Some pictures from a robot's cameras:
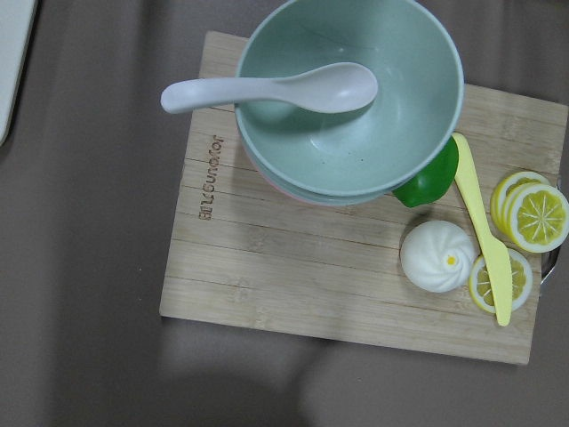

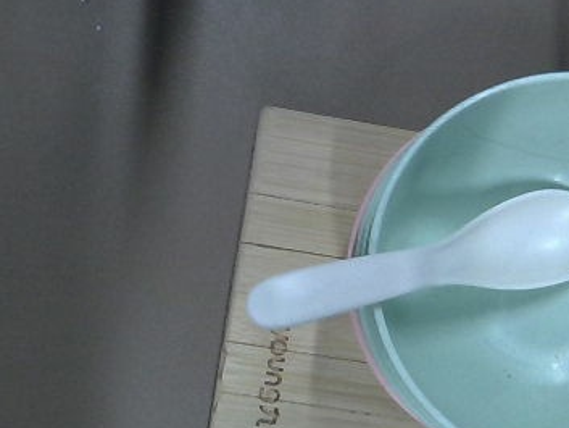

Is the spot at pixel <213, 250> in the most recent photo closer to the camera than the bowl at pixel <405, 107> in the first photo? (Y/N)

N

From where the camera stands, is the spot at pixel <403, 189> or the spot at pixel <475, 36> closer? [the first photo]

the spot at pixel <403, 189>

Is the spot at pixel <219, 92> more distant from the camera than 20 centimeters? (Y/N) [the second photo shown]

Y

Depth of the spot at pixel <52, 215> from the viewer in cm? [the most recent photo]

~33.7 centimeters

